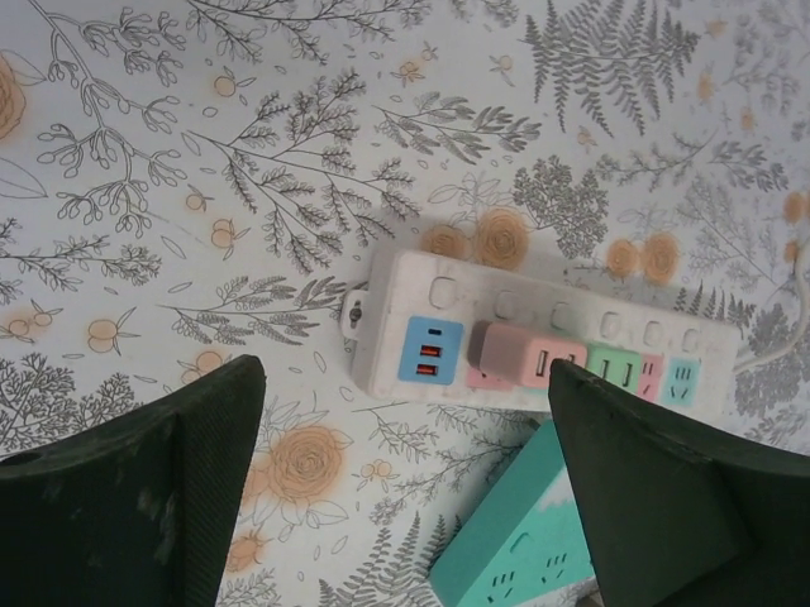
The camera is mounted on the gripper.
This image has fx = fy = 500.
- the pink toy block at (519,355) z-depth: 23 centimetres
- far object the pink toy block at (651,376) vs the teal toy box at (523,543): the pink toy block
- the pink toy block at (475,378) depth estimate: 27 centimetres
